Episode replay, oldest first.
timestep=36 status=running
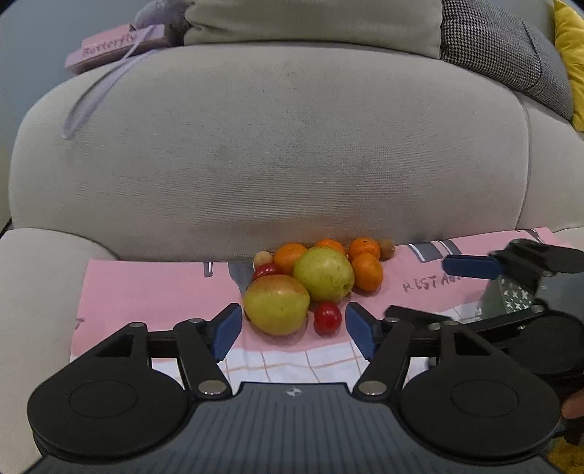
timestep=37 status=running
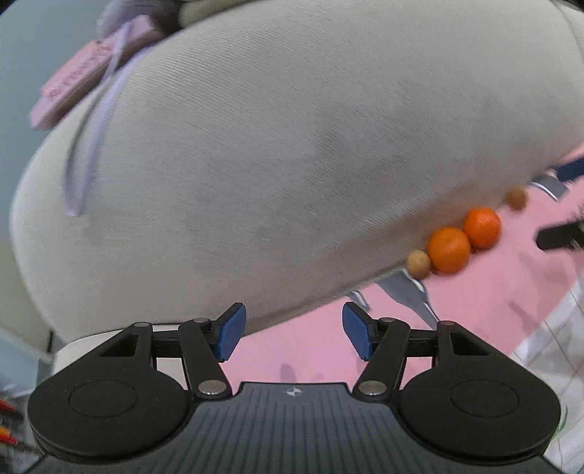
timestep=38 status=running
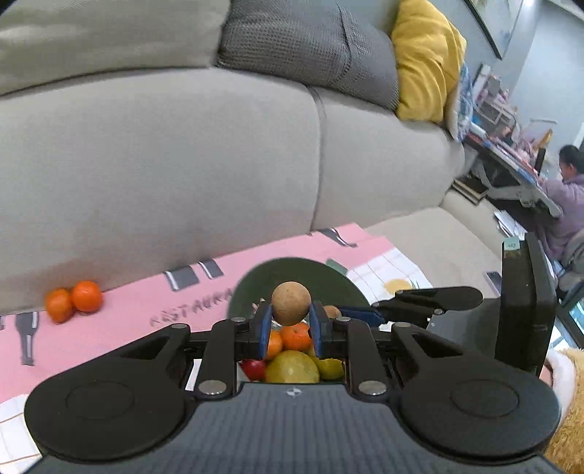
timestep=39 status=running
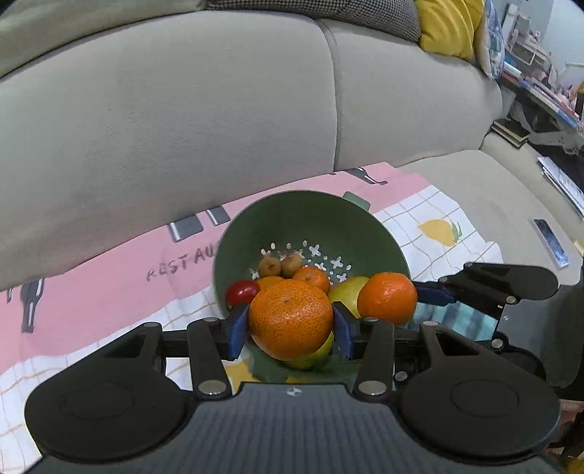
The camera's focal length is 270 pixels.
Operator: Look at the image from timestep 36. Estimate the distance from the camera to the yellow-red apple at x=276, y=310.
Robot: About 23.6cm
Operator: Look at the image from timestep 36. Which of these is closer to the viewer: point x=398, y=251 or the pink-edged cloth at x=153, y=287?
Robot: The pink-edged cloth at x=153, y=287
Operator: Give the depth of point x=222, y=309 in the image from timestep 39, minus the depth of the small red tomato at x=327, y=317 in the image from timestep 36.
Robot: -5.0cm
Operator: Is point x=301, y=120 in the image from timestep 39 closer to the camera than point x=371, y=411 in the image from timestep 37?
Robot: Nope
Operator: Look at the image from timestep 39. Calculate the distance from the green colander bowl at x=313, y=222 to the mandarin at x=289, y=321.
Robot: About 18.0cm
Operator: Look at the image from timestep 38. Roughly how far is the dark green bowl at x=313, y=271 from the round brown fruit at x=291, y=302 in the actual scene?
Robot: About 19.4cm
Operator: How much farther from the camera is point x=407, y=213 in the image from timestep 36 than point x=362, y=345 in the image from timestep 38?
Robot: 25.2cm
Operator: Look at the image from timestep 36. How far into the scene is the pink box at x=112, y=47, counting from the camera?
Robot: About 24.3cm
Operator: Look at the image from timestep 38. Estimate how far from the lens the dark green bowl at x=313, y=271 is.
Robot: About 33.2cm
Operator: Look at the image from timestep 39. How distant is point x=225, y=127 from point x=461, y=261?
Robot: About 36.7cm
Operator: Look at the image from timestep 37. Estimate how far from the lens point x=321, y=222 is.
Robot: About 23.9cm
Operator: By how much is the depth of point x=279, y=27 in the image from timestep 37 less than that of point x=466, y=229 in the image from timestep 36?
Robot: 19.7cm
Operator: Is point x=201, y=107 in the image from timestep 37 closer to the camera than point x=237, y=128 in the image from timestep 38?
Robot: Yep
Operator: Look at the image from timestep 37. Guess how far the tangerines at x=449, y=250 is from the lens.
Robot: About 23.1cm
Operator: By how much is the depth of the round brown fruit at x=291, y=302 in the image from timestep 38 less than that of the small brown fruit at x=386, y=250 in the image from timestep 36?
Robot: 19.1cm
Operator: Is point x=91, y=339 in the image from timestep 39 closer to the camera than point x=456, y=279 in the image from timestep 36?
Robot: Yep
